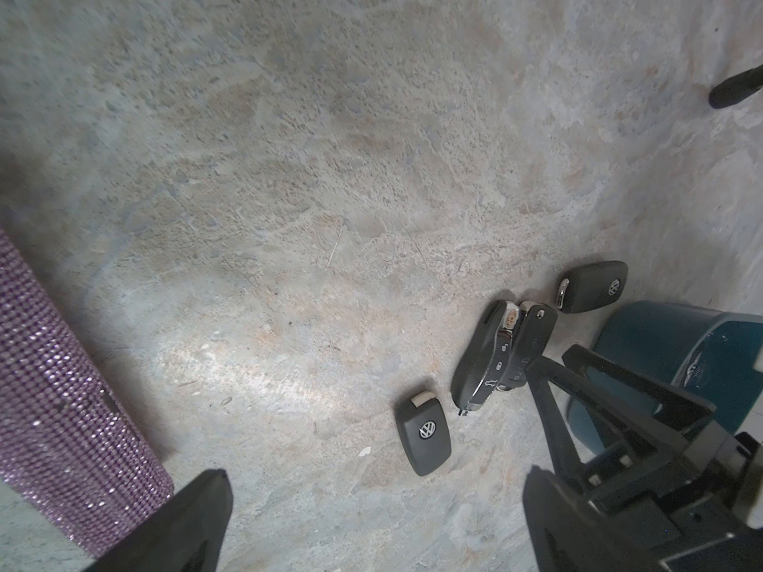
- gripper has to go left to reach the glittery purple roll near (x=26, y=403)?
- Yes
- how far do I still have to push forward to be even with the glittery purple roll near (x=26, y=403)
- ~1.4 cm
